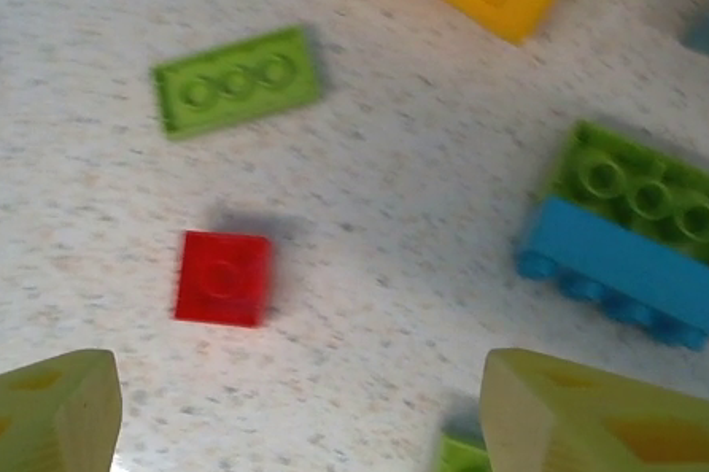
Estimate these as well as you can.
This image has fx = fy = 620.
**Question:** Along the gripper's pointing direction, would the small red square at 224,278 lie beyond a 2 inches advance?
**Answer:** yes

**Question:** am i left of the small red square at 224,278
**Answer:** no

